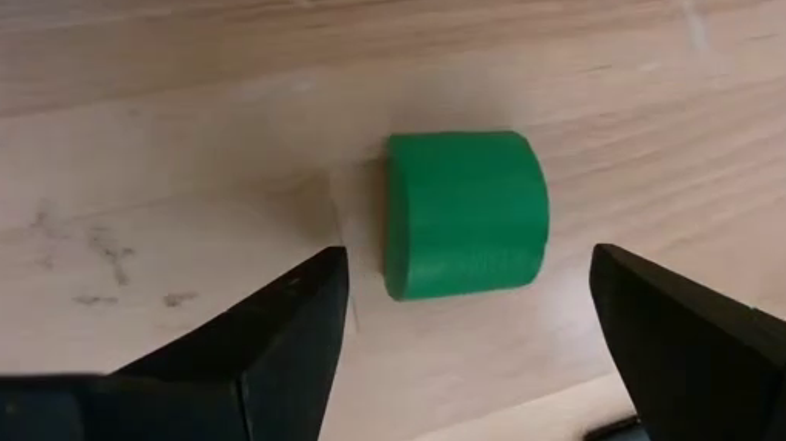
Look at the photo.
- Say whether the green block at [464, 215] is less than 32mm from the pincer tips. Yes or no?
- yes
